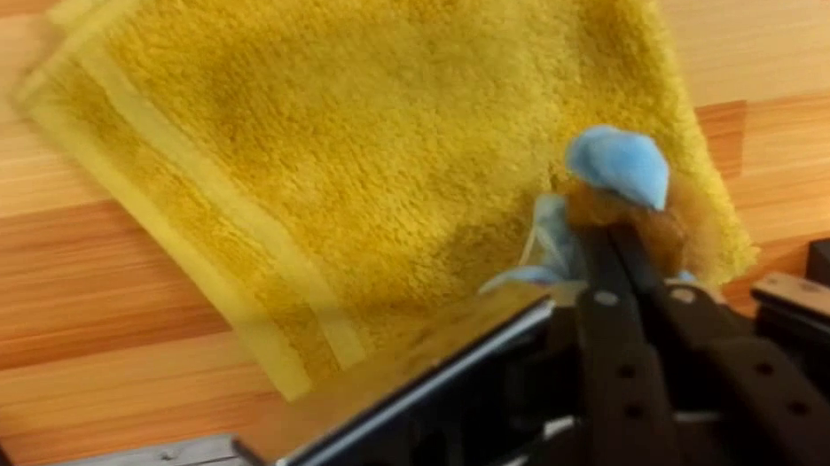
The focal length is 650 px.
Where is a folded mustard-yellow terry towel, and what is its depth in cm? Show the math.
Location: (420, 104)
Edge pixels: (100, 185), (666, 32)
Span in the image = √((666 - 100)² + (185 - 32)²) = 586 px
True span ≈ 18.0 cm
Depth = focal length × true span / span in the image = 650 × 18.0 / 586 = 20.0 cm
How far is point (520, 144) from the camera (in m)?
0.205
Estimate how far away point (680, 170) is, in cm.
21.5
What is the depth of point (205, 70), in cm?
18.9
